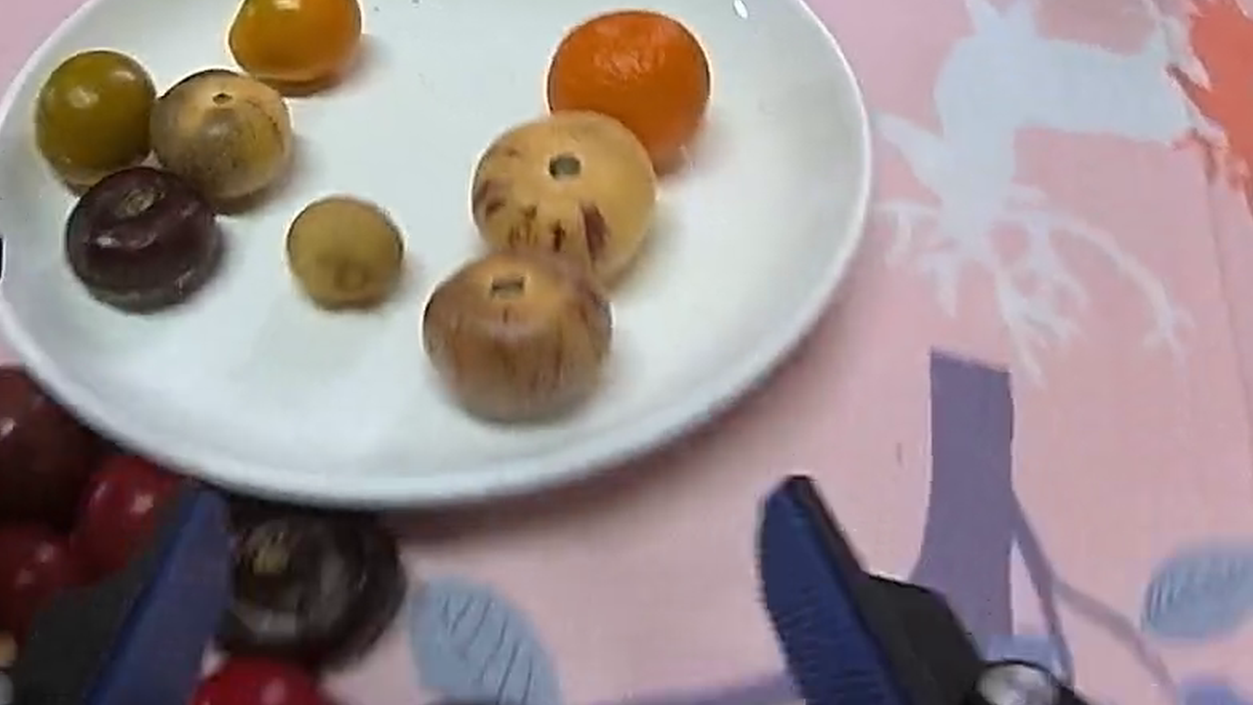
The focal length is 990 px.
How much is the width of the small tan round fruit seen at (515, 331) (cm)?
Something like 4.1 cm.
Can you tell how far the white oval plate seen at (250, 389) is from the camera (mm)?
The white oval plate seen at (250, 389) sits about 237 mm away.
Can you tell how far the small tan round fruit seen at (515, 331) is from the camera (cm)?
I'd estimate 20.8 cm.
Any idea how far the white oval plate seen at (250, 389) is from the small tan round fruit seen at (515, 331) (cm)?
I get 7.3 cm.
